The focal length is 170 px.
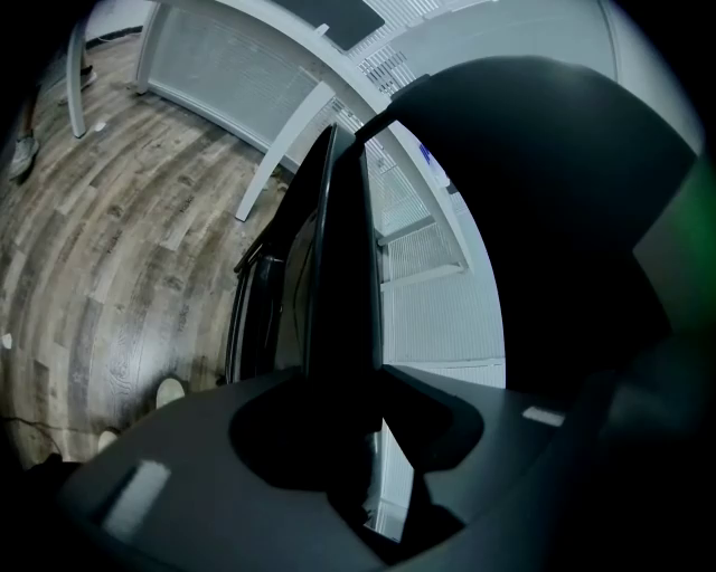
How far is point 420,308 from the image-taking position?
1.17 meters

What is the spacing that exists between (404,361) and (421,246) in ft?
2.96

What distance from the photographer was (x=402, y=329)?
120.6 centimetres

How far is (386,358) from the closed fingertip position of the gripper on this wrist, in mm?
1238

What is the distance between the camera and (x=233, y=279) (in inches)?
24.01

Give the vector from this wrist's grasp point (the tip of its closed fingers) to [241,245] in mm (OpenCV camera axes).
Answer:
(-526, -223, 555)

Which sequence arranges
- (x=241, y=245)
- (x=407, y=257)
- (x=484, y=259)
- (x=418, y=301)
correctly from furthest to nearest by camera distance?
1. (x=407, y=257)
2. (x=418, y=301)
3. (x=484, y=259)
4. (x=241, y=245)

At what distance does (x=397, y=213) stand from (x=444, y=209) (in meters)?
0.91

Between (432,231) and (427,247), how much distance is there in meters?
0.14

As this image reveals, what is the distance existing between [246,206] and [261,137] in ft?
2.01

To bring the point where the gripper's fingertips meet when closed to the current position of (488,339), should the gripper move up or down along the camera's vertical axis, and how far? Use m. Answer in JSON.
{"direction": "down", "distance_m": 0.274}

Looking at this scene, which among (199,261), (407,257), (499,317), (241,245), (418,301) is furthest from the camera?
(407,257)

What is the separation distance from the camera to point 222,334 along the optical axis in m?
0.53

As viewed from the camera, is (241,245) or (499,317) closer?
(241,245)

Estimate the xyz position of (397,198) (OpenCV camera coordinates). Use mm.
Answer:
(334, -681, 1252)

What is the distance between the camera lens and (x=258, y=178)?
0.50 metres

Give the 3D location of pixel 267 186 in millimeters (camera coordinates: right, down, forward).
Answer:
(-509, -561, 831)

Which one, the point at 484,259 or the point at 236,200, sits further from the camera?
the point at 484,259

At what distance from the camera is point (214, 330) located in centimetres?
51.0

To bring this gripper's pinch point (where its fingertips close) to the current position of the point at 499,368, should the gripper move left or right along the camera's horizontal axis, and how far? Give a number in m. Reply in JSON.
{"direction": "right", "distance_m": 0.784}

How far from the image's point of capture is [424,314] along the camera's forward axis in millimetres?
1127

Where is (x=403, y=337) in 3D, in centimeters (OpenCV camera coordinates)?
(34.5, 40.5, 117.6)

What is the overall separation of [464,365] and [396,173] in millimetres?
1352

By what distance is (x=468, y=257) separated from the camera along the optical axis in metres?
0.87

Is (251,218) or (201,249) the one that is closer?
(201,249)

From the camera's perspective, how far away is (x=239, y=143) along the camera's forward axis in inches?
28.54

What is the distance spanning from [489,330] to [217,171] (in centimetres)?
171.1
